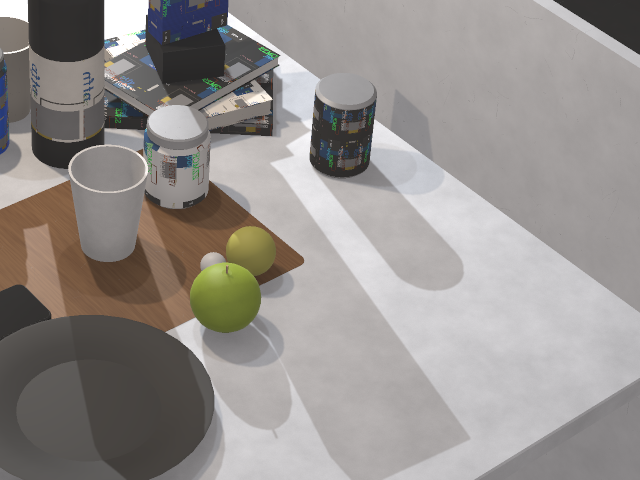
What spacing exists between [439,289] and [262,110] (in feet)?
1.182

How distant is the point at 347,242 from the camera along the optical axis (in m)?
2.246

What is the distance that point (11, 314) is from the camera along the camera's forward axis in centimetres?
209.6

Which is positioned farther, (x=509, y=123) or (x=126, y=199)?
(x=509, y=123)

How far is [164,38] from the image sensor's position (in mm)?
2343

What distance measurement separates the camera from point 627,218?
230.8cm

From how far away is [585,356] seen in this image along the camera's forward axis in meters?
2.124

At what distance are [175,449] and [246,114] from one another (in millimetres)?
571

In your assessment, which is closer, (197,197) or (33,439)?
(33,439)

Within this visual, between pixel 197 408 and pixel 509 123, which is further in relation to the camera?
pixel 509 123

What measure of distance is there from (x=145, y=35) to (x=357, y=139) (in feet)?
1.150

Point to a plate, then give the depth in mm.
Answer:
(99, 400), 2010 mm

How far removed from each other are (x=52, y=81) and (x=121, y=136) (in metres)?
0.162

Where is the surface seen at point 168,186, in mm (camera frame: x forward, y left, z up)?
(2241, 176, 62)

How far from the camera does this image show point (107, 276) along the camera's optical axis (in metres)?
2.168

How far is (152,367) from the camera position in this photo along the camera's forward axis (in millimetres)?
2048

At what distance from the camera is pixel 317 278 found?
219.3 cm

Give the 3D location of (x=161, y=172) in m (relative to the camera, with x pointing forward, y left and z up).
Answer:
(2.231, 0.184, 0.078)

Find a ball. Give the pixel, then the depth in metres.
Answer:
[251, 249], 2.148 metres
